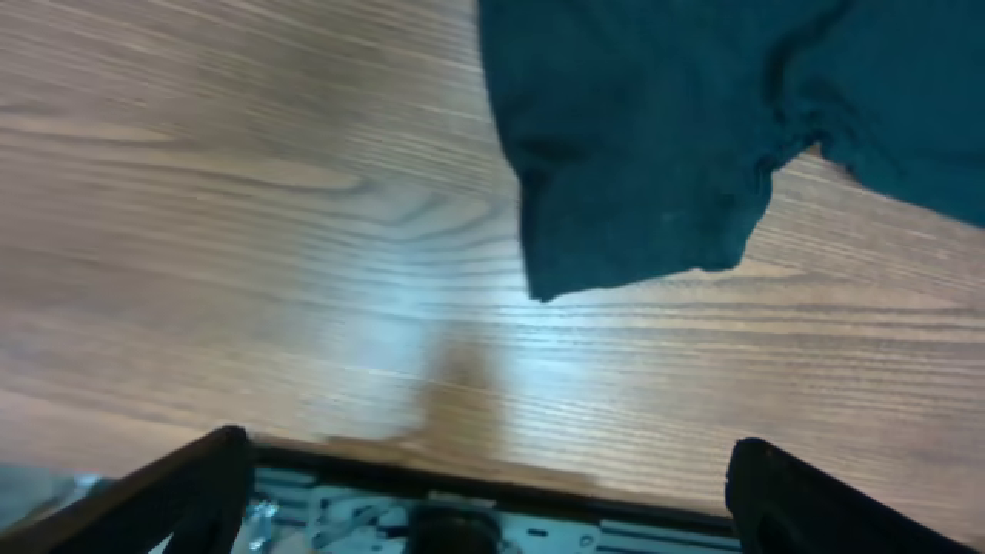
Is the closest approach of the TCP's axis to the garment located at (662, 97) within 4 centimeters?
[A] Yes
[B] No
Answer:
B
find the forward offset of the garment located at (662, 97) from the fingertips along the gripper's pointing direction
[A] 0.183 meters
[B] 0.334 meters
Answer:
A
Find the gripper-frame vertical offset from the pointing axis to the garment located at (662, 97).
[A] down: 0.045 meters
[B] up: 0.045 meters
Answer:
B
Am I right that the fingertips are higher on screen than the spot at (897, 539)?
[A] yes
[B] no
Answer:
A
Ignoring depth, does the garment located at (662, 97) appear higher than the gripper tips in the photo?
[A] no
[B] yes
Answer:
B
